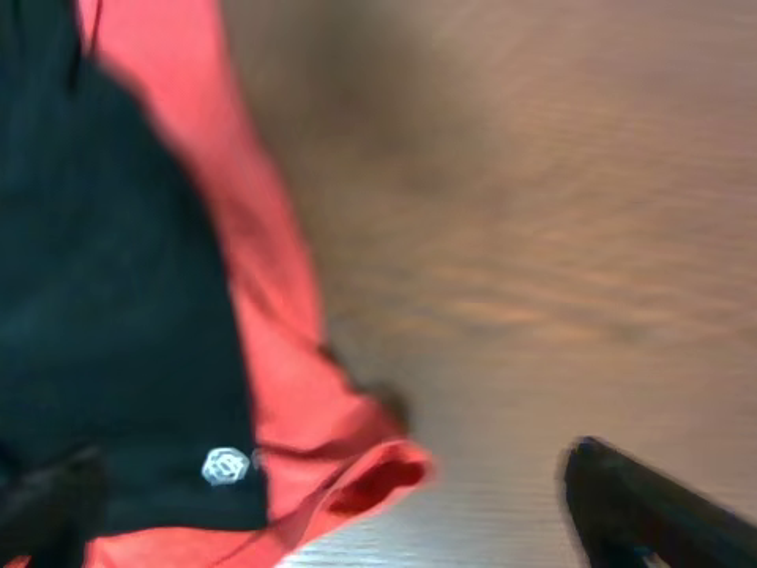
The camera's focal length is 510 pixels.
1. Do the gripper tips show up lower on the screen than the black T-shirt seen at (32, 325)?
Yes.
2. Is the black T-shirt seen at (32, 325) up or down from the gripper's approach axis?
Move down.
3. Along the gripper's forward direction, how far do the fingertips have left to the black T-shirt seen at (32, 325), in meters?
Close to 0.143 meters.
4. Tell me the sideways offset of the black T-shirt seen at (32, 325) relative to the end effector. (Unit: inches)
That's 5.8 inches to the left.
